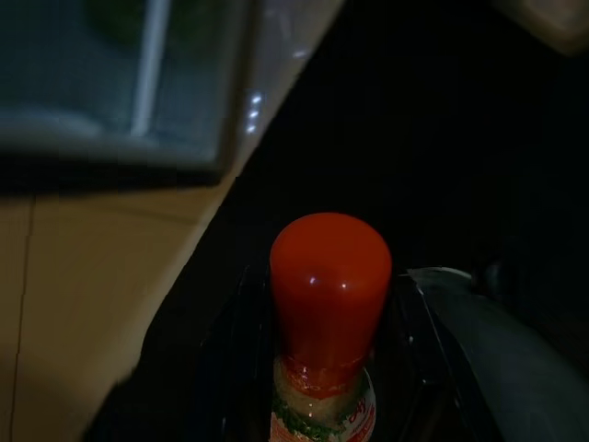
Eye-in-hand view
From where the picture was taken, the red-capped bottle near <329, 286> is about 0.070 meters away.
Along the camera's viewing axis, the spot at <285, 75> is 0.580 meters out.
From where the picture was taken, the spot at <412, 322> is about 0.077 meters away.
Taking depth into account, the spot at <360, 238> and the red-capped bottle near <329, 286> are 0.015 meters apart.
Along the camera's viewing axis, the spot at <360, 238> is 0.079 meters out.
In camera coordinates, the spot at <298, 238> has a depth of 0.078 meters.
